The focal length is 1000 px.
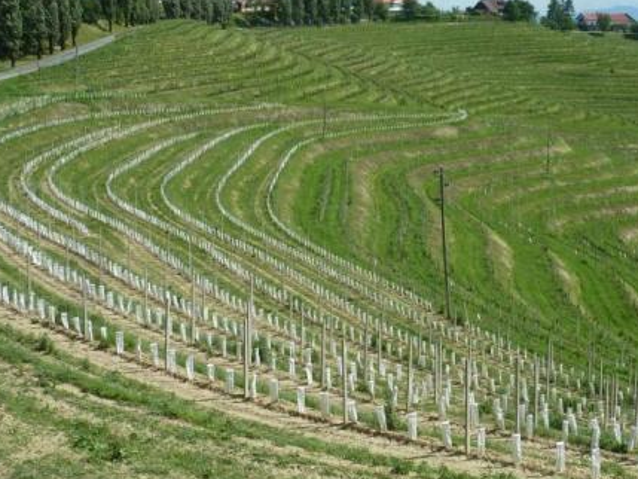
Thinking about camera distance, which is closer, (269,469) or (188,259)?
(269,469)

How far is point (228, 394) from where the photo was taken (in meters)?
23.2

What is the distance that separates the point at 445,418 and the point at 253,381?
4.58m

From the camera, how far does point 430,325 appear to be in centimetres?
4074

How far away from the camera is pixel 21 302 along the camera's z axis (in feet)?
95.8

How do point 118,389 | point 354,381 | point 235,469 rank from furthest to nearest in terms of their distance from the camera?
point 354,381 → point 118,389 → point 235,469

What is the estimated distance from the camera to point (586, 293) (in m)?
57.2

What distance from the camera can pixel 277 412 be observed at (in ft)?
72.8

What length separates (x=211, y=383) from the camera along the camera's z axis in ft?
78.7

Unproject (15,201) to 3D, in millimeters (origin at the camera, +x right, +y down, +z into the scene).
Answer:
(-13995, -1754, 46523)

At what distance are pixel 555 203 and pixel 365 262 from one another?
89.1ft

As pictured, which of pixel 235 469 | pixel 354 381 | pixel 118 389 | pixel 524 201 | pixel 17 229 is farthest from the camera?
pixel 524 201

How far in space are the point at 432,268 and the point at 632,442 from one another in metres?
31.1

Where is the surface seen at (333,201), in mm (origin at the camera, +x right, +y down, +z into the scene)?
(929, -2366, 62372)

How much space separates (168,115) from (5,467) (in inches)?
2384

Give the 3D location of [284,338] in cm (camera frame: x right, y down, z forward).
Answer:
(-112, 323, 3281)

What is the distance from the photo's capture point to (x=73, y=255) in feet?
124

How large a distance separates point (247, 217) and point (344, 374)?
34.0 m

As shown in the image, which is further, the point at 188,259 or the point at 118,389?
the point at 188,259

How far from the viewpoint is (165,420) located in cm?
1975

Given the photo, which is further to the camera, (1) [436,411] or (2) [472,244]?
(2) [472,244]

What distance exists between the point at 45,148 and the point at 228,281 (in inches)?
994

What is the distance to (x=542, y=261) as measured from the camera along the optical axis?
197 ft
